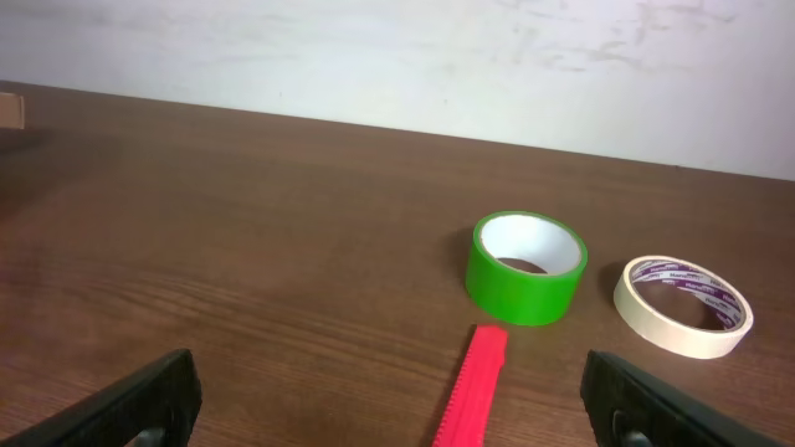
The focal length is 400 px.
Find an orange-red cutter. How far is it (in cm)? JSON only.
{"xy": [473, 385], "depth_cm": 26.5}
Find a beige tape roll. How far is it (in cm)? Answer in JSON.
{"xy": [683, 306], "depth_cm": 34.2}
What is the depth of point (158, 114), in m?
0.655
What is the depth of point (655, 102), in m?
0.530
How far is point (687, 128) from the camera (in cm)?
53.8
